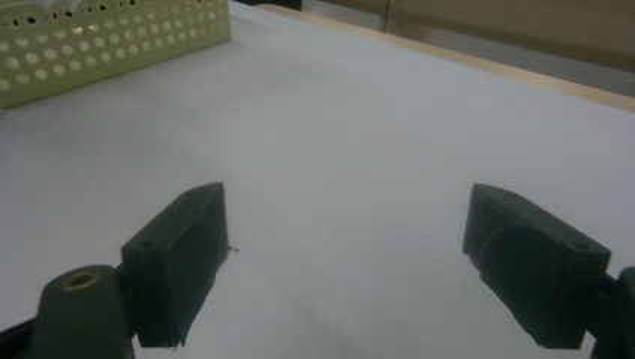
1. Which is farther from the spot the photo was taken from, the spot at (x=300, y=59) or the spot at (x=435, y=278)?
the spot at (x=300, y=59)
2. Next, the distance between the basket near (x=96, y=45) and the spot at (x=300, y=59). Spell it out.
two hundred seventeen millimetres
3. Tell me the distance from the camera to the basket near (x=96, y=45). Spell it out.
three hundred thirty-two millimetres
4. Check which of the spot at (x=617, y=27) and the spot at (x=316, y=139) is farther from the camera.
the spot at (x=617, y=27)
